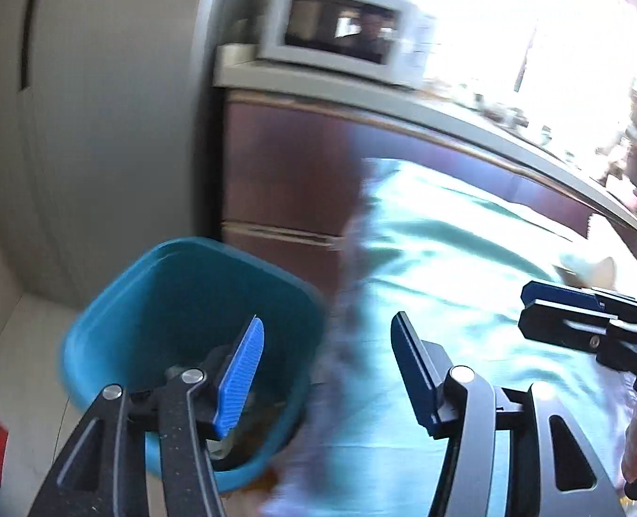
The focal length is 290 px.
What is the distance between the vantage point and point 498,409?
0.062 meters

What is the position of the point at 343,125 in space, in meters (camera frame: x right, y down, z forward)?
(0.048, -0.260, 0.523)

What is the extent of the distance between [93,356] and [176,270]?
0.117 meters

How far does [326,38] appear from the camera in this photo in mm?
552

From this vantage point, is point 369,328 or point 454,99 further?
point 454,99

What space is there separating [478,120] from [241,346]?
82.6 centimetres

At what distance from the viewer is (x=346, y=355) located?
6.30 inches

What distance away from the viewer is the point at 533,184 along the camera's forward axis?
0.599 m

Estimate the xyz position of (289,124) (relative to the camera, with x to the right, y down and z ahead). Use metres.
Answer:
(-0.058, -0.260, 0.519)

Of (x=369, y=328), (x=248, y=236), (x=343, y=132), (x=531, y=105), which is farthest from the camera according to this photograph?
(x=531, y=105)

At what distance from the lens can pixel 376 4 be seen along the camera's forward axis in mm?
477

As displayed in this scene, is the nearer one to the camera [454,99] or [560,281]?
[560,281]

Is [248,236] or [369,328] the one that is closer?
[369,328]

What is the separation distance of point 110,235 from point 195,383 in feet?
2.161

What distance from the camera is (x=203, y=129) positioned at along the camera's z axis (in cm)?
49.5

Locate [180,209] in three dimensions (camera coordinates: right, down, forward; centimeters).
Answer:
(-27.5, -9.5, 52.2)

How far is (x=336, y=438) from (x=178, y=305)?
21.3 cm

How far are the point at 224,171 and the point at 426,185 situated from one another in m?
0.426

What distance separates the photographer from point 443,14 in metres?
0.790

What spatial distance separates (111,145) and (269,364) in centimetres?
49.0

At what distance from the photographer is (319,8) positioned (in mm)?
497

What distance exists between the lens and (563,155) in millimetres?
954

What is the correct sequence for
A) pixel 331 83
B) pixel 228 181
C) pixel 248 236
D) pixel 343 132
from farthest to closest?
pixel 248 236 > pixel 228 181 > pixel 343 132 > pixel 331 83
